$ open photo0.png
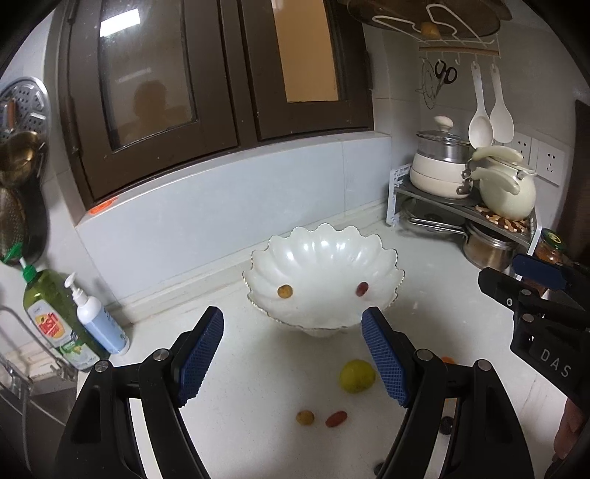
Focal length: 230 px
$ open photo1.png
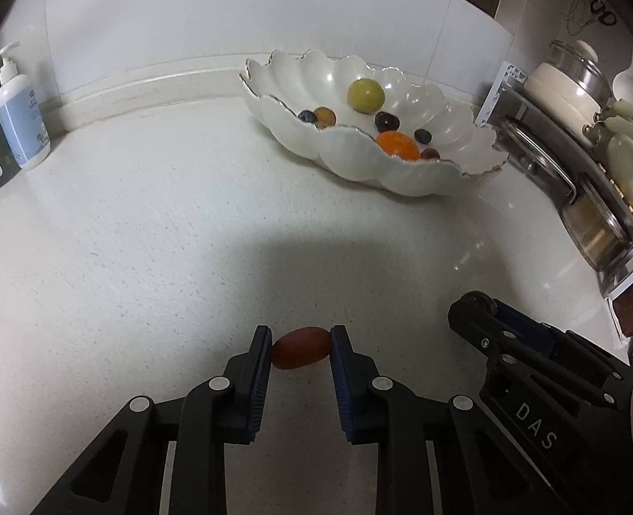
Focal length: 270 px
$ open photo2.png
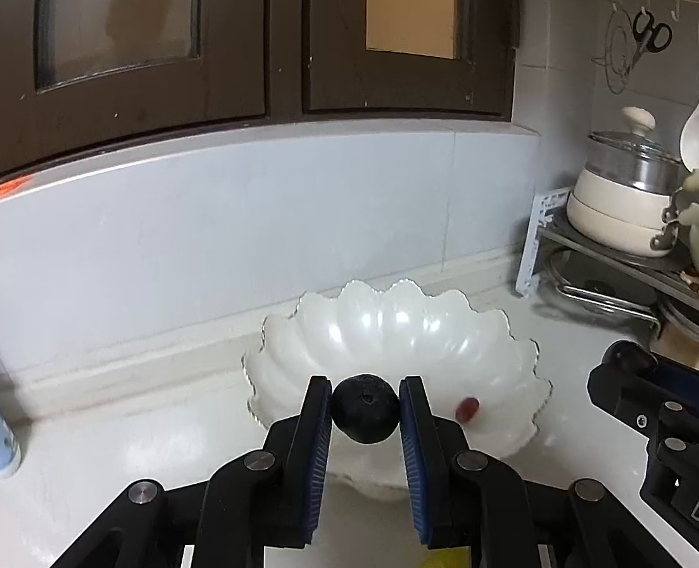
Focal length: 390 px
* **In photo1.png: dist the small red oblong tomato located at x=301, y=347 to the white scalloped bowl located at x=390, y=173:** 0.130 m.
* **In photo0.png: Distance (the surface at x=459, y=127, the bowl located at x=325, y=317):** 0.552 m.
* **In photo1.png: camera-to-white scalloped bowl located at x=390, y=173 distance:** 0.177 m.
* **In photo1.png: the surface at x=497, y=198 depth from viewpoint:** 0.286 m.
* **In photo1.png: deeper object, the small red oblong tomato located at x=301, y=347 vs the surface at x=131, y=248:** The surface at x=131, y=248.
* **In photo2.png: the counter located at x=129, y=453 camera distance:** 0.316 m.
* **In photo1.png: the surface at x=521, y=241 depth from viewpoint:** 0.243 m.
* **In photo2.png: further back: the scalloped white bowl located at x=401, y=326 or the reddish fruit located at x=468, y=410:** The scalloped white bowl.
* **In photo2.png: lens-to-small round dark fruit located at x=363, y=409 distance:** 0.114 m.
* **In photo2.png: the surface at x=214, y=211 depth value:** 0.366 m.
